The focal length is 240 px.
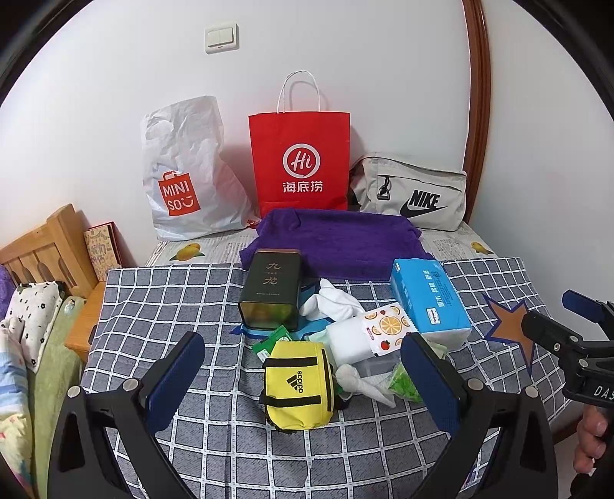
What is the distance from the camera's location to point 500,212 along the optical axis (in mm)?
563

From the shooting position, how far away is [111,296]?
0.372 m

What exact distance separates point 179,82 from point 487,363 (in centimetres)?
90.4

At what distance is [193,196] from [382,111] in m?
0.557

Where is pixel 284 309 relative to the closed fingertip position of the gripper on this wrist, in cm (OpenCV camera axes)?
(-2.4, 2.1, 17.5)

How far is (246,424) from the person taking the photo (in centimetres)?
21.6

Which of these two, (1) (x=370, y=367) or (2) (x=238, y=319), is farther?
(2) (x=238, y=319)

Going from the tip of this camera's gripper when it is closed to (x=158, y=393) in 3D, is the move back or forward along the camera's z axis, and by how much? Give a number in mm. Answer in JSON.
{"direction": "back", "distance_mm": 70}

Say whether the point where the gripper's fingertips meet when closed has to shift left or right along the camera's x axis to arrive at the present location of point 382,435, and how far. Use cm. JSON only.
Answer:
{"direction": "right", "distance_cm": 9.2}

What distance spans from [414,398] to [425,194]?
49.1 centimetres

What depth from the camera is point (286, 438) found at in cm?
21.1

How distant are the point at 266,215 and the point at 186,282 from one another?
0.814ft

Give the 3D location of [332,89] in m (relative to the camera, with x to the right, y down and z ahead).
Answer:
(0.078, -0.478, 0.499)

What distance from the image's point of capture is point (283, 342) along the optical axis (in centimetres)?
26.9

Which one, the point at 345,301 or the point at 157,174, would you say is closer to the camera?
the point at 345,301

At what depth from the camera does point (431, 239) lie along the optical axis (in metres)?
0.531

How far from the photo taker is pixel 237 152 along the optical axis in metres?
0.583

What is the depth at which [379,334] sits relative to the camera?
0.260 m

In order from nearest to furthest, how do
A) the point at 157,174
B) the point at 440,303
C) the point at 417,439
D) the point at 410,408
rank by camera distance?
the point at 417,439 < the point at 410,408 < the point at 440,303 < the point at 157,174

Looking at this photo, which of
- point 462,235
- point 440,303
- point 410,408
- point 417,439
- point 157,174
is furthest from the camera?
point 462,235

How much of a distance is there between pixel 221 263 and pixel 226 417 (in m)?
0.302

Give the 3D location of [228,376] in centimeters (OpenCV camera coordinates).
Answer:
(-9.5, 14.0, 26.9)

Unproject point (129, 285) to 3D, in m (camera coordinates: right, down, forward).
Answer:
(-0.360, 0.039, 0.391)

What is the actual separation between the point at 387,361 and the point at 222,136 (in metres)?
0.528

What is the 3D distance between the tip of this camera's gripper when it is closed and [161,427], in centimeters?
9.1

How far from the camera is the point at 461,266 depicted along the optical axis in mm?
425

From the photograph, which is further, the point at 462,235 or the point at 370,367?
the point at 462,235
